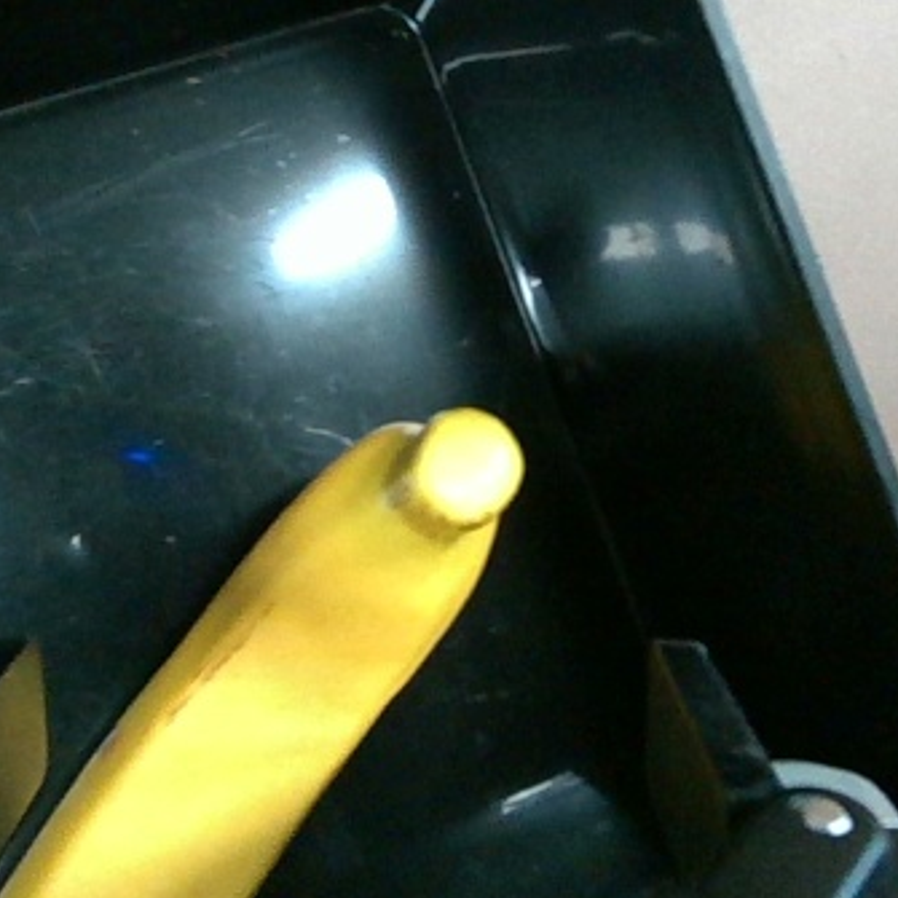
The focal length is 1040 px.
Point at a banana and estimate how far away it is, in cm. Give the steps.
Pixel: (183, 808)
Edges: (183, 640), (346, 758)
Size in pixels = sqrt((346 - 183)**2 + (758 - 640)**2) = 201 px
Real size ~ 3.7 cm
Distance from the camera = focal length * real size / size in pixels = 1040 * 3.7 / 201 = 19.1 cm
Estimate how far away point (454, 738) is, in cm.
23.0
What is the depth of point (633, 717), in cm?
23.9
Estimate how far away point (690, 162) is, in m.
0.168
